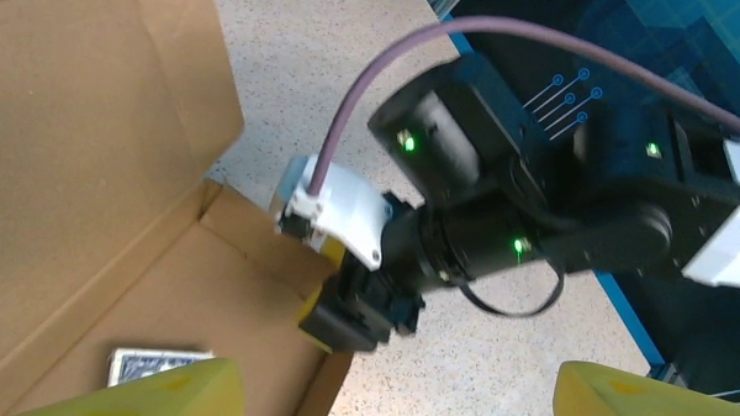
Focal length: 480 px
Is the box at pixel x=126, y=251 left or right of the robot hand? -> left
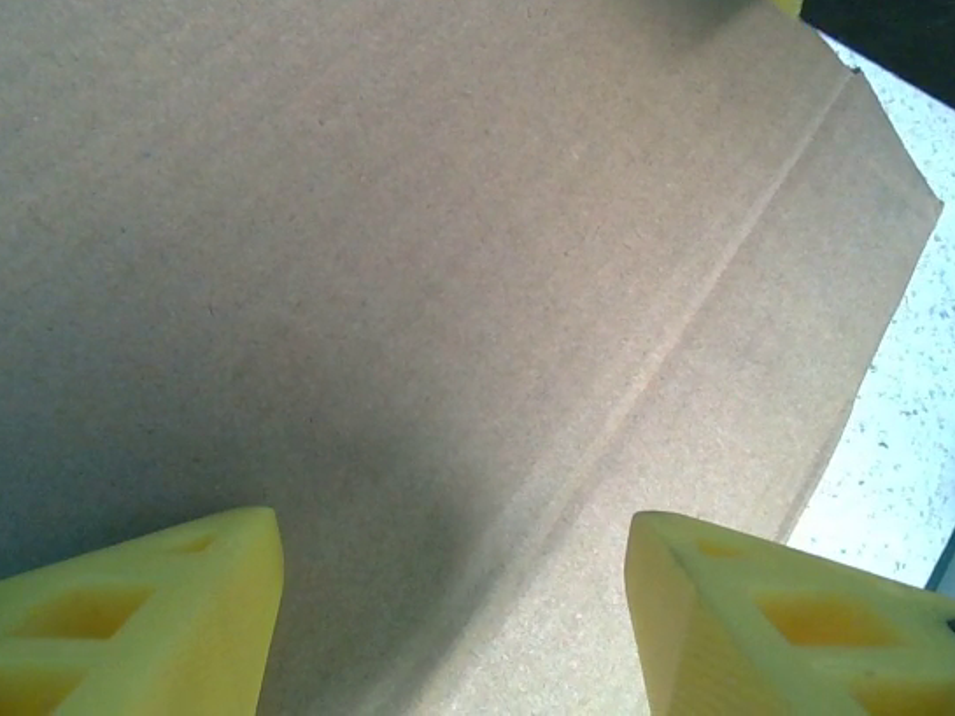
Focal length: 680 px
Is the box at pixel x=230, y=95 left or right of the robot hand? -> left
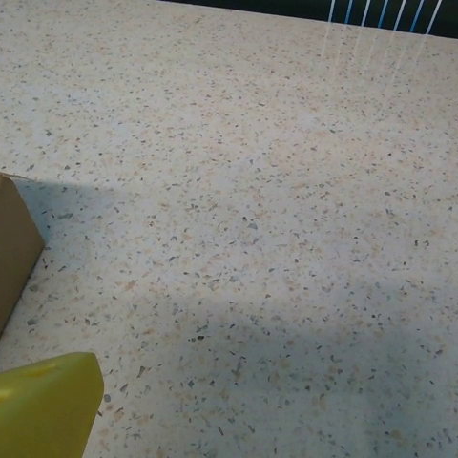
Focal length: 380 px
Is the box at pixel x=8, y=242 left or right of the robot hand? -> left
